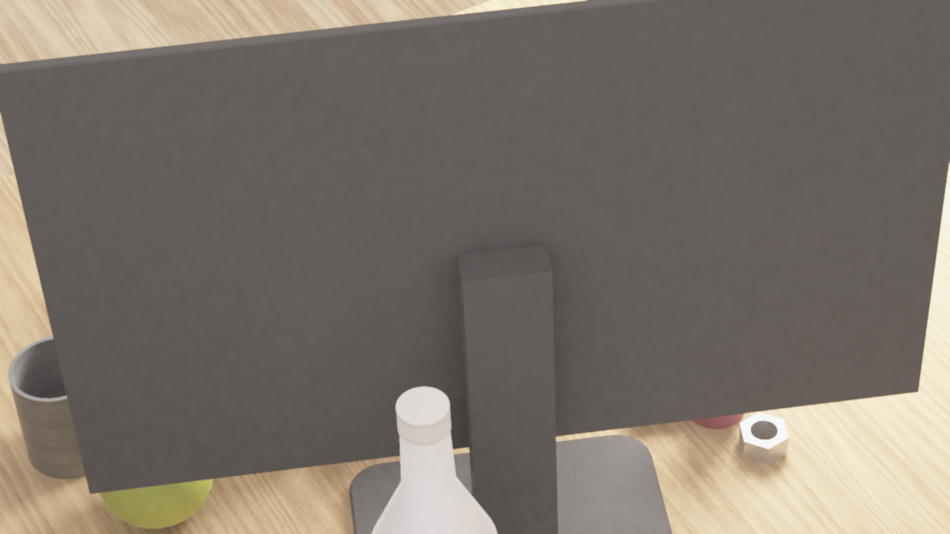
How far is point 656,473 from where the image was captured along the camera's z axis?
1.559 metres

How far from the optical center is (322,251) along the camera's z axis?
1.319 meters

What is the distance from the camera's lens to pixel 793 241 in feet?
4.477

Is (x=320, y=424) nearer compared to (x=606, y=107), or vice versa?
(x=606, y=107)

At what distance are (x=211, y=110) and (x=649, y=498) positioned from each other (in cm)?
47.9

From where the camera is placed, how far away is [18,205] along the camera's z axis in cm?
182.6

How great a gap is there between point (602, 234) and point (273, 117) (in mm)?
225

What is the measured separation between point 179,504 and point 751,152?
48.3 centimetres

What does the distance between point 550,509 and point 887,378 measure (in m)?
0.243

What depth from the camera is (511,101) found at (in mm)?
1262

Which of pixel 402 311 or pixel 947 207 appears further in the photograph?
pixel 947 207

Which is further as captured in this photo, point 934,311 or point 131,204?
point 934,311

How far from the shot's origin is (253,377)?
1382 mm

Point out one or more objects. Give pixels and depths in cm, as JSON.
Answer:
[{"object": "nut", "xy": [764, 429], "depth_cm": 158.8}]

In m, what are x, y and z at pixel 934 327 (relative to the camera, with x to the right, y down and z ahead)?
(0.353, 0.047, 1.672)

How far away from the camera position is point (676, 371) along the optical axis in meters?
1.428

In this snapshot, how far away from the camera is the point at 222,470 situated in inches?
56.45

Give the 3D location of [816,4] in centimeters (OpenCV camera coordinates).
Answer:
(19.5, -15.1, 124.5)
